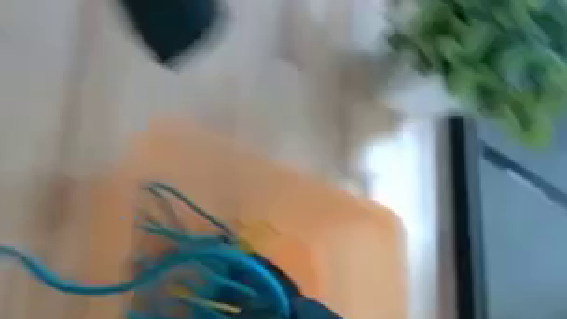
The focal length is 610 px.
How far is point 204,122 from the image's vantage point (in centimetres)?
39.1

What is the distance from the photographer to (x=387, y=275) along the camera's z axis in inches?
15.41

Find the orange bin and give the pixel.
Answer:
[332,247]

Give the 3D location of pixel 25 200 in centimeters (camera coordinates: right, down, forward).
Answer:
(-13.0, 2.0, 29.6)

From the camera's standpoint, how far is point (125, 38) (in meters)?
0.371

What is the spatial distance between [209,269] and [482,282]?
27.5cm

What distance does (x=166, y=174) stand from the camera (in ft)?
1.171

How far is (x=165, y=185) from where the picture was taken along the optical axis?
0.353 metres

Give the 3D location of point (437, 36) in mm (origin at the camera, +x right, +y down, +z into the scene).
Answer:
(104, -83, 434)

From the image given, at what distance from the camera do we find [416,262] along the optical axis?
495 millimetres

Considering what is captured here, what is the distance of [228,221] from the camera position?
0.375 metres

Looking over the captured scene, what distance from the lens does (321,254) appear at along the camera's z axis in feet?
1.389

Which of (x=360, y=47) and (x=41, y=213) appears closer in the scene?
(x=41, y=213)

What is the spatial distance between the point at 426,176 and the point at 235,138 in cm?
20.9

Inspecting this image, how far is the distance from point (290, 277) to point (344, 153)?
0.120 metres

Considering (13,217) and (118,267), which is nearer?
(13,217)

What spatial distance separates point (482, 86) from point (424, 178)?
0.118 metres

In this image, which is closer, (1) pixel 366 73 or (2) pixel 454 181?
(1) pixel 366 73
